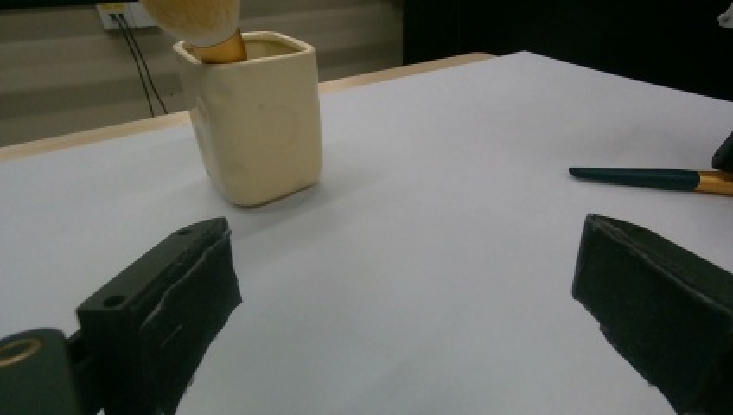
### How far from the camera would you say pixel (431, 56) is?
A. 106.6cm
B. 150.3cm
B.

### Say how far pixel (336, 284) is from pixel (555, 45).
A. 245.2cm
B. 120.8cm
B.

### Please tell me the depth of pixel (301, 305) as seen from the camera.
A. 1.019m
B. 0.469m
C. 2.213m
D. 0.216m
D.

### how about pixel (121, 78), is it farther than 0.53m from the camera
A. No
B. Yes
B.

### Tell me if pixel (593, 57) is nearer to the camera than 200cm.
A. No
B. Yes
B.

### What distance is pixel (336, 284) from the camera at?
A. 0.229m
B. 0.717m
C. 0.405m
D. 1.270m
A.

